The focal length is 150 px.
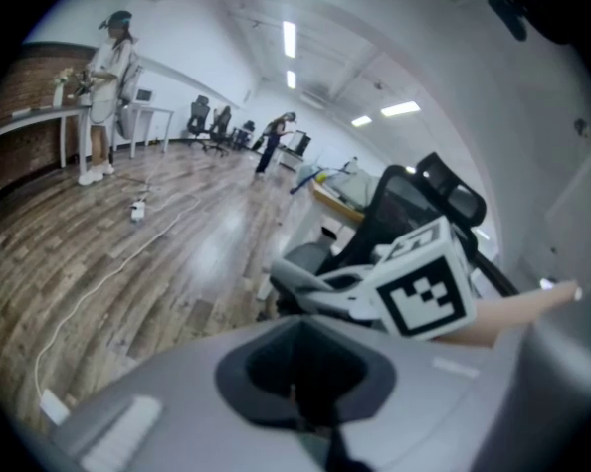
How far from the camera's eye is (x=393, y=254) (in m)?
0.111

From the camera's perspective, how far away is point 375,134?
4.207 meters

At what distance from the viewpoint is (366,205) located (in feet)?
2.231

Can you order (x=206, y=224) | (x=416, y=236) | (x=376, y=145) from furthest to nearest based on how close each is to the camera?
(x=376, y=145)
(x=206, y=224)
(x=416, y=236)

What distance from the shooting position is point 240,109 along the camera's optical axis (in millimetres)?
4242

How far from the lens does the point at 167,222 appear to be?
3.266ft

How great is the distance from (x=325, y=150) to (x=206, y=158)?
13.664ft

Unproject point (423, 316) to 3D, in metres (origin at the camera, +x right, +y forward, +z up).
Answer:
(0.089, 0.076, -0.055)

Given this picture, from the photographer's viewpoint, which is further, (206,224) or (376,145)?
(376,145)

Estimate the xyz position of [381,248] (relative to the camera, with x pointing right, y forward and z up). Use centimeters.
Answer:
(9.9, 15.8, -1.4)

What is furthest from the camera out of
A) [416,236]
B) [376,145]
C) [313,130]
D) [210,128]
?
[313,130]

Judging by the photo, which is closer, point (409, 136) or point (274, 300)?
point (274, 300)

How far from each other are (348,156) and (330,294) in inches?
236.68

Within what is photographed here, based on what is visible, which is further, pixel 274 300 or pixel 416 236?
pixel 274 300

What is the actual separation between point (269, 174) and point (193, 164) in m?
1.908

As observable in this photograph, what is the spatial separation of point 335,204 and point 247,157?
4813 mm

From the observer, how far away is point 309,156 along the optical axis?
530.3 cm

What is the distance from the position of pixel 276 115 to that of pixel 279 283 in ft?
21.753

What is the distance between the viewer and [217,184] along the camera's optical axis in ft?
6.353

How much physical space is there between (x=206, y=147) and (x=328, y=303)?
4303mm

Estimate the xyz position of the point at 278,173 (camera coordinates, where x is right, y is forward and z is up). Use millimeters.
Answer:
(-532, 4373, 1913)

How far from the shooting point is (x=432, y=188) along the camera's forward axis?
0.443 metres

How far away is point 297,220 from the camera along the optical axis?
2.205 m
